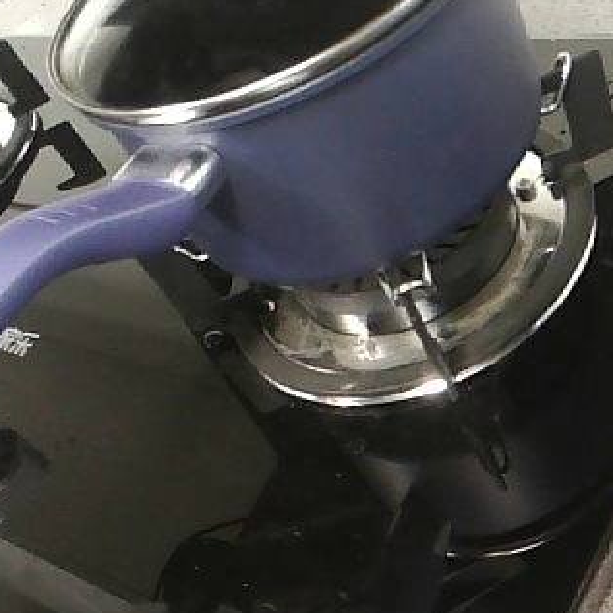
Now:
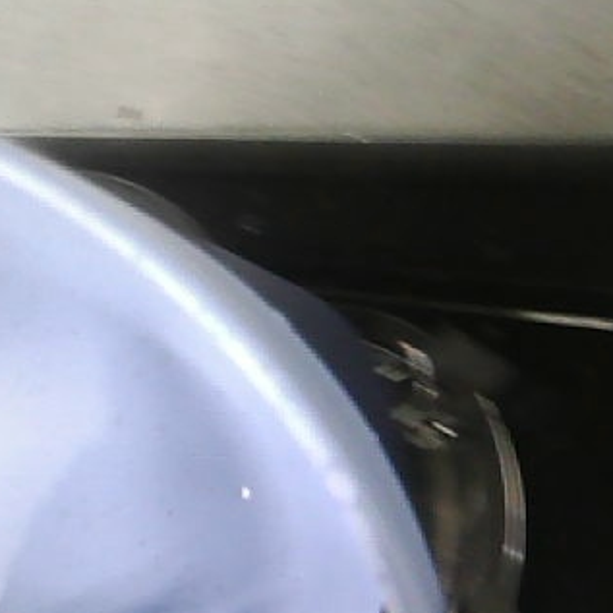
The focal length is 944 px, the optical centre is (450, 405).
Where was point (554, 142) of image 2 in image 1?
out of view
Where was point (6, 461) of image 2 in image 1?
out of view
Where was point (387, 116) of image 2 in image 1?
[533, 28]
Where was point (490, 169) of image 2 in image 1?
out of view
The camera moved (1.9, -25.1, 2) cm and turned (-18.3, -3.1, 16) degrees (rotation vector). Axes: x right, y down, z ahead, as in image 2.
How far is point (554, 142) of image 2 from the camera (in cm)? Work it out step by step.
Match in image 1: out of view, so can't triangulate
Estimated depth ≈ 37.5 cm
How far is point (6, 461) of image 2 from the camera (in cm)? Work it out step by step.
Match in image 1: out of view, so can't triangulate
Estimated depth ≈ 15.1 cm
